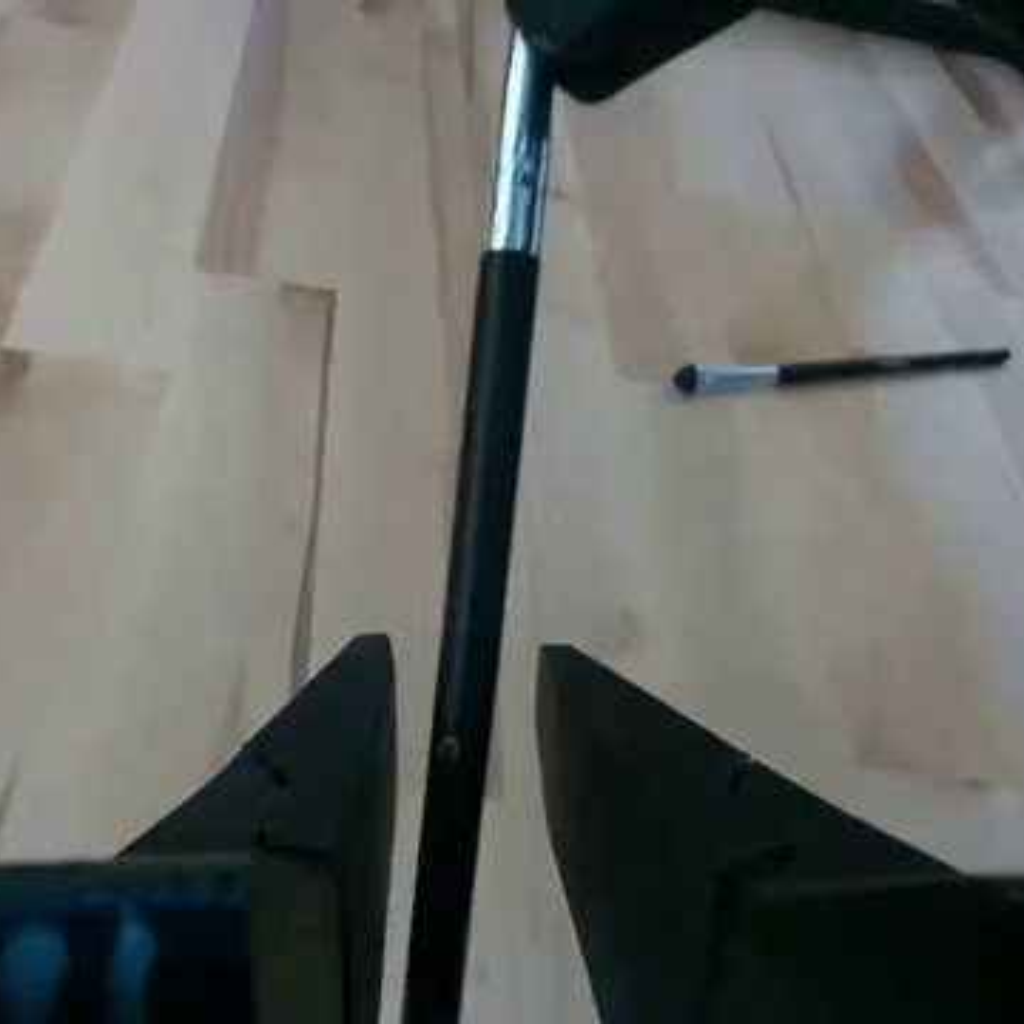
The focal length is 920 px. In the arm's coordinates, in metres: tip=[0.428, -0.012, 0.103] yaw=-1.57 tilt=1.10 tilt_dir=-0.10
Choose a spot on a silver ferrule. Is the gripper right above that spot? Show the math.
Silver ferrule: at (521, 152)
Spot straight below the gripper: (365, 928)
Offset right in the picture ~ -0.007 m, after correcting for the viewing angle (in raw pixels, the point is right of the landing spot)
Offset up in the picture ~ 0.027 m
Picture right, in the arm's axes = (cos(yaw), sin(yaw)) = (cos(-1.57), sin(-1.57)) = (0.001, -1.000)
Picture up, in the arm's axes = (-sin(yaw), cos(yaw)) = (1.000, 0.001)
Move = offset right * picture right + offset up * picture up = -0.007 * (0.001, -1.000) + 0.027 * (1.000, 0.001) = (0.027, 0.007) m
New position = tip + move = (0.428, -0.012) + (0.027, 0.007) = (0.455, -0.005) m
Distance to move = sqrt(0.027**2 + 0.007**2) = 0.028 m
Lined up (within 0.02 m)? 0.028 >= 0.02, so no
